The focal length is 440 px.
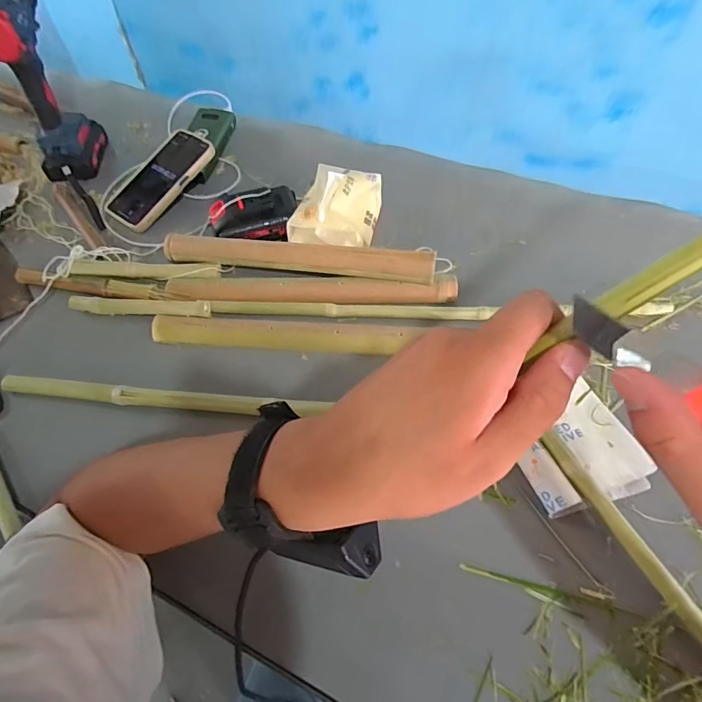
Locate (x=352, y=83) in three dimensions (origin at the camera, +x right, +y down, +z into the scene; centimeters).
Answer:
(0.1, -66.5, 111.0)

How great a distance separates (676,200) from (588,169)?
192 millimetres

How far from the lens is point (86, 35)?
3.785 feet

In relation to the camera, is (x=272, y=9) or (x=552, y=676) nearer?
(x=552, y=676)

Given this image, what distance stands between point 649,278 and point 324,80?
116.8cm

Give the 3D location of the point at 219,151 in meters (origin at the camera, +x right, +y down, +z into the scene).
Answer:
(-0.207, -0.311, 0.687)

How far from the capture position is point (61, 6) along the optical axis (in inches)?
42.74

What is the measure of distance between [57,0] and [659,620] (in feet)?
5.287

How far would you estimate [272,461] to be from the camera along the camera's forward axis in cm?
22.5

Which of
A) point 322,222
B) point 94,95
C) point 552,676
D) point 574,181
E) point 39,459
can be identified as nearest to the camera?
point 552,676

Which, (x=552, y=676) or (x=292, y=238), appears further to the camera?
(x=292, y=238)

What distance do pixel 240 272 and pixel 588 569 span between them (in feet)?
1.540

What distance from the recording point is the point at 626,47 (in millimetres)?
864

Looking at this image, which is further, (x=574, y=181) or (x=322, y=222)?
(x=574, y=181)

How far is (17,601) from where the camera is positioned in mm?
236

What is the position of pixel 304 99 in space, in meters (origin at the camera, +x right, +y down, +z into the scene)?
(-0.128, -0.675, 1.194)

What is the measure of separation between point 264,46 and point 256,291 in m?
0.965

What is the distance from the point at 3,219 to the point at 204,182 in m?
0.270

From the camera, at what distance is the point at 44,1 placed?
3.425 ft

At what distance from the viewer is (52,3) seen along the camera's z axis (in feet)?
3.483

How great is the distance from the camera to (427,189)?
59.8 cm

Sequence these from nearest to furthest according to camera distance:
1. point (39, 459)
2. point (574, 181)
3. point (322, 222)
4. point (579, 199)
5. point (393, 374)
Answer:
point (393, 374)
point (39, 459)
point (322, 222)
point (579, 199)
point (574, 181)

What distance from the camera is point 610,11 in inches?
32.68
